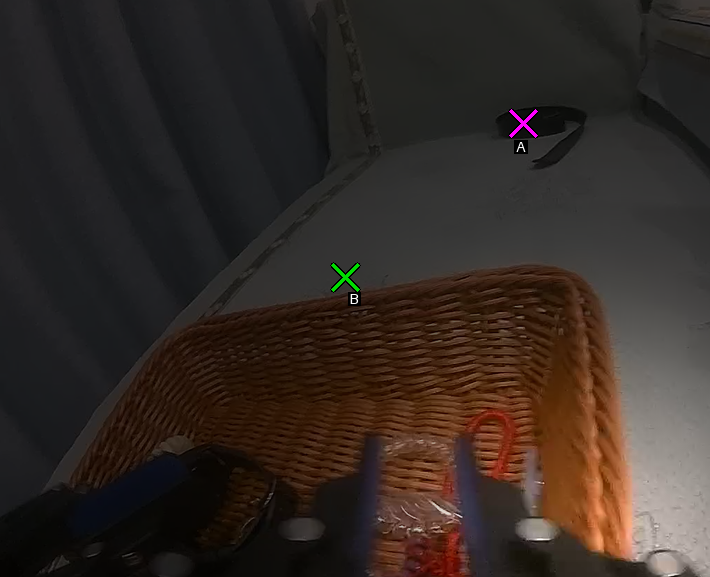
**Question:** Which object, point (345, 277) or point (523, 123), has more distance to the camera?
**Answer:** point (523, 123)

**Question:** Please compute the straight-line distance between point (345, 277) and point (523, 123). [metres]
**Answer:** 0.57m

